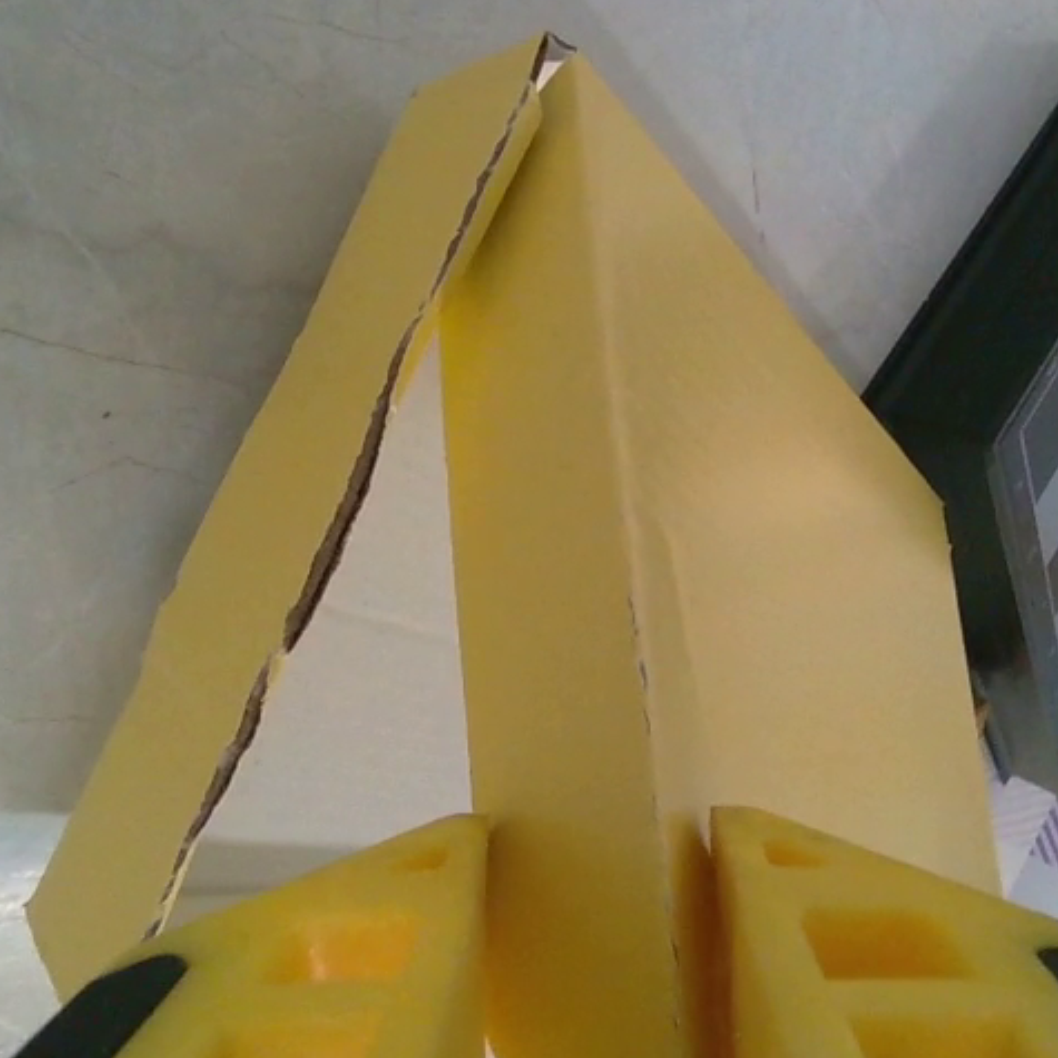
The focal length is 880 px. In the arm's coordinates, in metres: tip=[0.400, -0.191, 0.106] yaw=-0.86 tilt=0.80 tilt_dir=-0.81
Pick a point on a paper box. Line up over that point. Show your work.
Paper box: at (633, 504)
Spot straight below the gripper: (243, 599)
Offset right in the picture: about 0.015 m
Offset up in the picture: about 0.033 m
Picture right, in the arm's axes = (cos(yaw), sin(yaw)) = (cos(-0.86), sin(-0.86)) = (0.652, -0.758)
Picture up, in the arm's axes = (-sin(yaw), cos(yaw)) = (0.758, 0.652)
Move = offset right * picture right + offset up * picture up = 0.015 * (0.652, -0.758) + 0.033 * (0.758, 0.652) = (0.035, 0.010) m
Target = tip + move = (0.400, -0.191) + (0.035, 0.010) = (0.435, -0.181) m
Length of the move = sqrt(0.035^2 + 0.010^2) = 0.036 m
Lined up already (within 0.02 m)? 0.036 >= 0.02, so no
